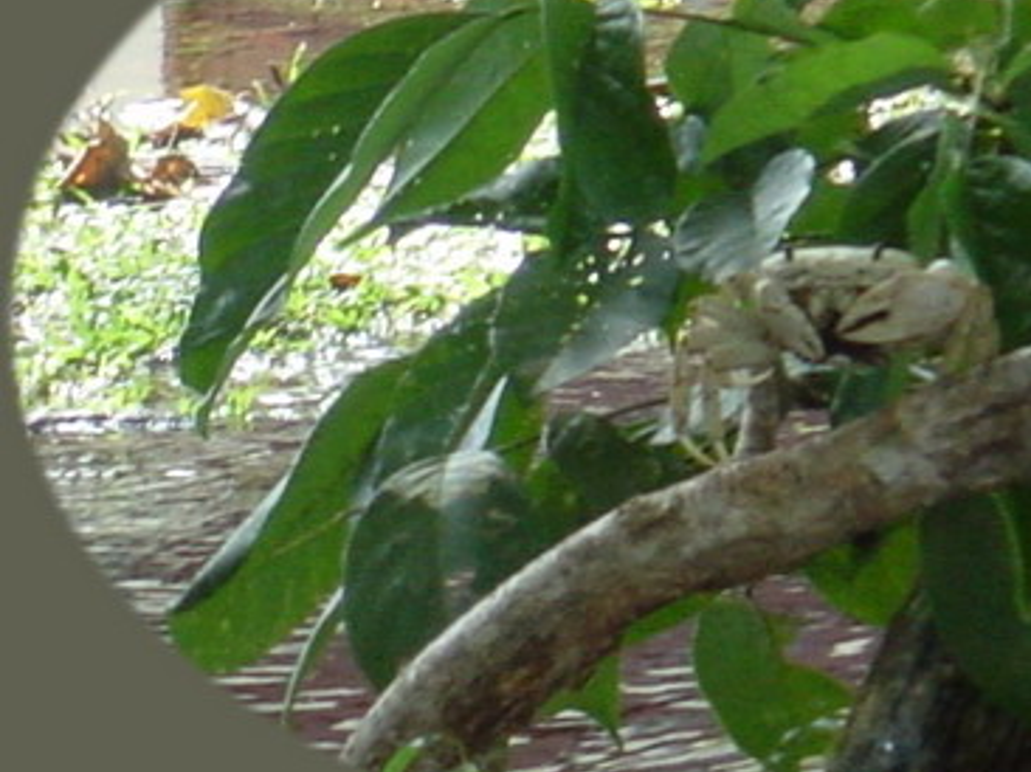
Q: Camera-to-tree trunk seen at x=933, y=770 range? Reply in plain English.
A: The z-distance from the camera to the tree trunk seen at x=933, y=770 is 1.24 m.
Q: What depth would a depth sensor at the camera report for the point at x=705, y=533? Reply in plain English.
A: Relative to the camera, the point at x=705, y=533 sits at a depth of 1.15 m.
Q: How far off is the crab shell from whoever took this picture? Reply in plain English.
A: The crab shell is at a depth of 1.15 m.
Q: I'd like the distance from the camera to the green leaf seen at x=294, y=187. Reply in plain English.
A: From where the picture was taken, the green leaf seen at x=294, y=187 is about 1.25 m away.
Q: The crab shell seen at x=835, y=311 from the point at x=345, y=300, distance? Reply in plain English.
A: Measured in 3D, the distance from the crab shell seen at x=835, y=311 to the point at x=345, y=300 is 0.23 m.
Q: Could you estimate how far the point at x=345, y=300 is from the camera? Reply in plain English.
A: The depth of the point at x=345, y=300 is 1.30 m.
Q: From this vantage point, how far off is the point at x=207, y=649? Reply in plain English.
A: From the look of it, the point at x=207, y=649 is 1.24 m from the camera.
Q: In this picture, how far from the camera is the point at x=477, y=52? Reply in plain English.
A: Measured from the camera, the point at x=477, y=52 is 1.21 m away.
